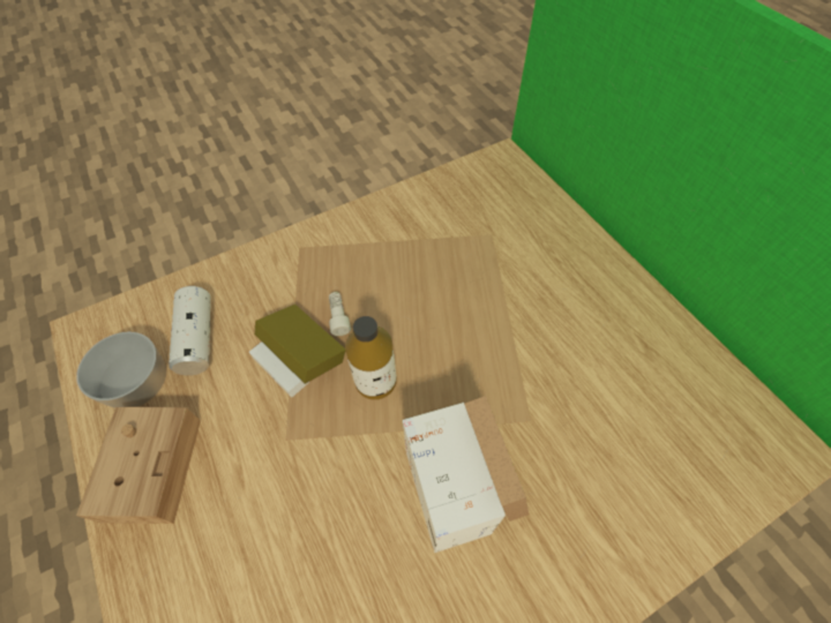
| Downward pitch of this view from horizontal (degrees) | 57 |
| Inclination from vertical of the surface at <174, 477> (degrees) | 0 |
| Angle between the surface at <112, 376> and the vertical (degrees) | 90 |
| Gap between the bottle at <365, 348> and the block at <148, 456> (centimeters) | 22 |
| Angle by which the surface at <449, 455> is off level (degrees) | 0 |
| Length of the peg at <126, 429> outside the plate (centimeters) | 1 |
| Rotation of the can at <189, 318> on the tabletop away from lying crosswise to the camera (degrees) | 78 |
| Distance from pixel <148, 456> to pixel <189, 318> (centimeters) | 20 |
